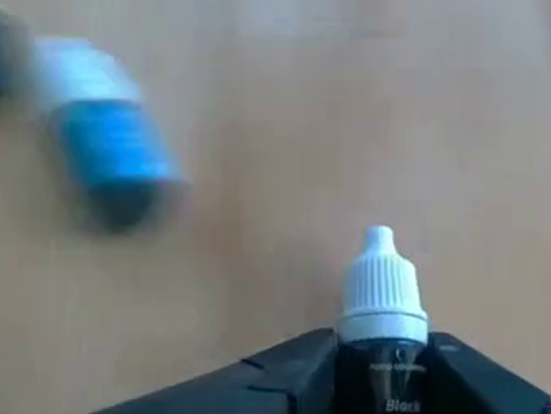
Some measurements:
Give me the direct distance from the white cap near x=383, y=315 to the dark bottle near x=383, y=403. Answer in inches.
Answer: 0.6
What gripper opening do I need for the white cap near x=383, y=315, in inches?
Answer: 0.5
